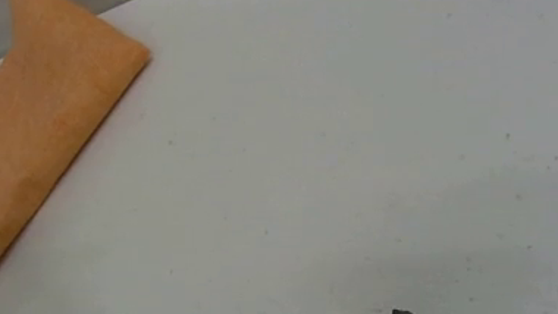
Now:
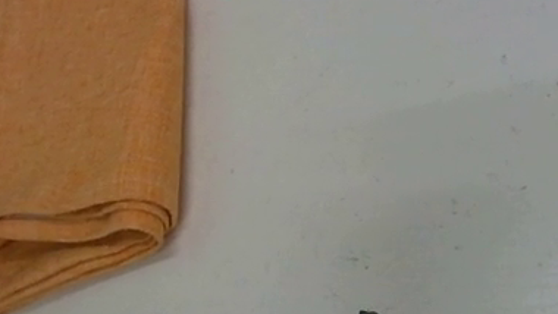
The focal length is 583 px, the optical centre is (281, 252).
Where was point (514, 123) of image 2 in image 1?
[519, 192]
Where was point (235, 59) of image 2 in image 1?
[269, 135]
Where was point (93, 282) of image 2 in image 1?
out of view
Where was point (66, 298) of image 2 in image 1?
out of view
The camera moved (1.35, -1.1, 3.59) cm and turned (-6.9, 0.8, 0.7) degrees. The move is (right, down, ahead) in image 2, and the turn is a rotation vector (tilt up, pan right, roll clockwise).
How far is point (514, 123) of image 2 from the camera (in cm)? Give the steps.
In image 1: (519, 192)
Lens distortion: small
Without the rotation = (519, 192) rotated by (6.9, -0.8, -0.7) degrees = (513, 117)
Shift in y = 117 - 123 = -6 px, too small to triangulate
Estimated depth ≈ 27.3 cm
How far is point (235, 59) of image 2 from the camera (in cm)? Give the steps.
In image 1: (269, 135)
Lens distortion: small
Without the rotation = (269, 135) rotated by (6.9, -0.8, -0.7) degrees = (258, 60)
Shift in x = 258 - 235 = 23 px
Pixels from centre = 258 - 281 = -23 px
Depth = (focal length × move right - pixels from centre × move ahead) / shift = (583 × 1.35 - (-23) × 3.59) / 23 = (787.05 - (-82.57)) / 23 = 869.62 / 23 = 37.8 cm
